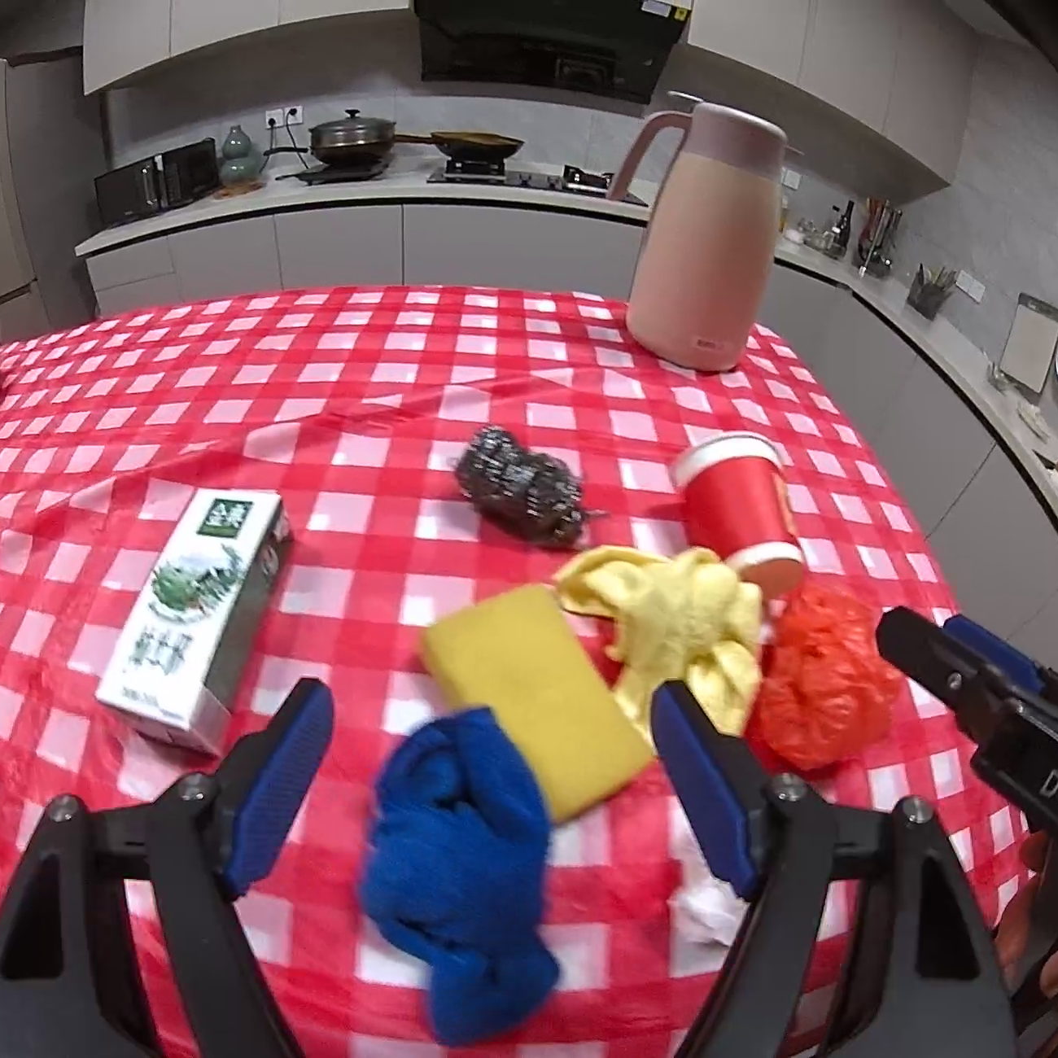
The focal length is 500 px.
Query: In a per-half count of items, which half's total, left or right, does the milk carton at (201, 619) not add to? Return JSON.
Result: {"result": "right"}
Query: If y coordinates were measured upward from the bottom edge of the photo, which of the steel scourer or the yellow sponge would have the larger y? Return JSON.
Result: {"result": "the steel scourer"}
